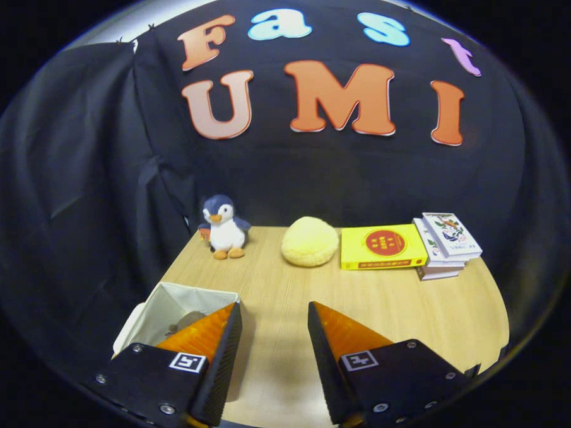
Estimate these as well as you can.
Input: Tell me how far into the scene pixel (274, 187) sits, measured from the camera. I need it in inches.
Output: 34.1 inches
Input: Find which of the small plush penguin at (224, 227) and the bench at (276, 358) lies farther from the camera.
Output: the small plush penguin
Input: I need the depth offset of the flat yellow box at (383, 246) relative to the storage box at (168, 302), please. I need it in inches.
Output: 8.8 inches
Input: From where this photo was taken, how far away is pixel (230, 92) (inches)?
Output: 25.4 inches
Input: In this picture, how far from the camera is pixel (249, 365) (inches)?
Output: 13.2 inches
